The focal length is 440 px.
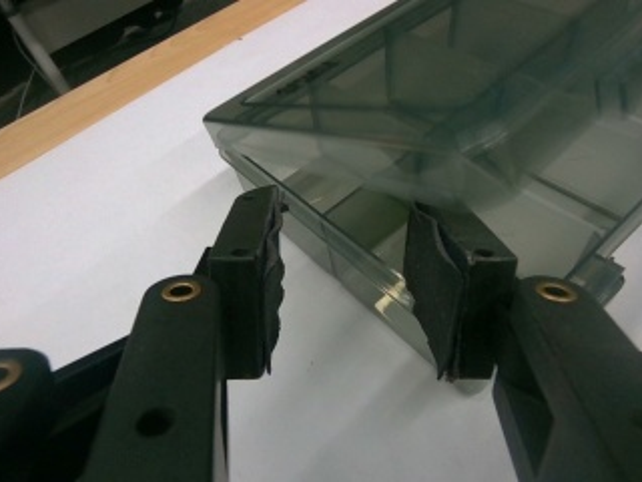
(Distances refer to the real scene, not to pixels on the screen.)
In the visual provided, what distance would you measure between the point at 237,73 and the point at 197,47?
3.98 inches

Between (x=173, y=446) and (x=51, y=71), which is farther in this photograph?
(x=51, y=71)

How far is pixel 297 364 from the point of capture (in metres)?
0.15

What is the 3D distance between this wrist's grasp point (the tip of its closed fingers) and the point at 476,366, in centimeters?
4.6

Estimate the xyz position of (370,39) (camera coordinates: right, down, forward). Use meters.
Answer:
(0.023, -0.094, 0.202)

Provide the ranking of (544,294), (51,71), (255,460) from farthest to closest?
(51,71) → (255,460) → (544,294)

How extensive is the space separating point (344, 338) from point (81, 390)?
0.340ft

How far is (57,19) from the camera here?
51.84 inches

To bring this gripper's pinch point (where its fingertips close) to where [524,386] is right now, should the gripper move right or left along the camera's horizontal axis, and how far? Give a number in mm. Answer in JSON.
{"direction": "right", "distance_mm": 29}

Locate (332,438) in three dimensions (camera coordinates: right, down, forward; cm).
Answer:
(0.3, 6.2, 13.7)

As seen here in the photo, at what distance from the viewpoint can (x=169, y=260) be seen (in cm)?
19.2

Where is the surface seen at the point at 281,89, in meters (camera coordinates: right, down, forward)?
(-0.017, -0.066, 0.190)

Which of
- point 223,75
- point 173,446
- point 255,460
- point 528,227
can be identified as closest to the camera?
point 173,446

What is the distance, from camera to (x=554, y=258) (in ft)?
0.53

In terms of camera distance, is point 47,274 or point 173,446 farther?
point 47,274

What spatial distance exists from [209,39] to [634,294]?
0.34 m

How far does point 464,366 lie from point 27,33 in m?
1.59

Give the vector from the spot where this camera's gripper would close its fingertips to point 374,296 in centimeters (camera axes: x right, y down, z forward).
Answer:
(1.5, 2.4, 4.3)

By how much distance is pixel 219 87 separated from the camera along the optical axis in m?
0.28

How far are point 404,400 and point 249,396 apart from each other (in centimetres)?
5.2

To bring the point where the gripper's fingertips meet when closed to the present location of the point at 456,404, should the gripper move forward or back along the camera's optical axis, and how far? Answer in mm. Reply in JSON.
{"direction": "forward", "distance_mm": 30}

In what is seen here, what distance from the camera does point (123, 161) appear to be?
24.2cm

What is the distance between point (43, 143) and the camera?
301mm

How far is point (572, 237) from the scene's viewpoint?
0.546ft

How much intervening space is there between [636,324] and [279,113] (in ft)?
0.50

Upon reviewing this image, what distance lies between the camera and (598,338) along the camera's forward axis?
0.200ft

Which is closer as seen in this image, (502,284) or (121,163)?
(502,284)
